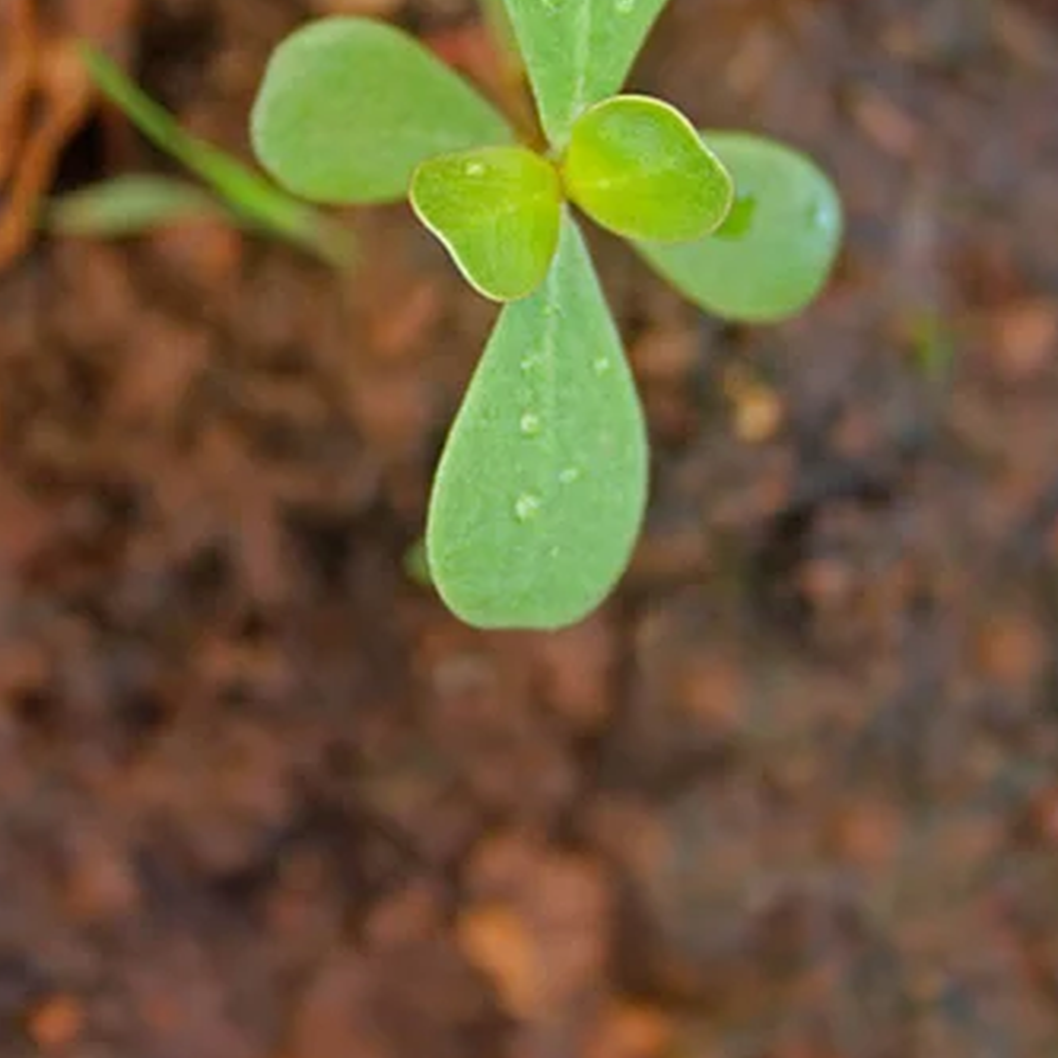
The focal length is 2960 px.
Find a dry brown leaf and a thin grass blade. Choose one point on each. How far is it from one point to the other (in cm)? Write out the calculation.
Dry brown leaf: pixel (65, 77), depth ~ 12.3 cm
Thin grass blade: pixel (217, 166), depth ~ 11.8 cm
Difference in the image plane ~ 0.8 cm
Depth difference = 12.3 - 11.8 = 0.5 cm
Total distance = sqrt(difference in the image plane**2 + depth difference**2) = sqrt(0.8**2 + 0.5**2) = 0.9 cm
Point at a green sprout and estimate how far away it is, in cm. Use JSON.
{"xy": [589, 157], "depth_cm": 9.4}
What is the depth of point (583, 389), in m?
0.095
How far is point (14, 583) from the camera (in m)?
0.121
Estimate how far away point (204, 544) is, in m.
0.122
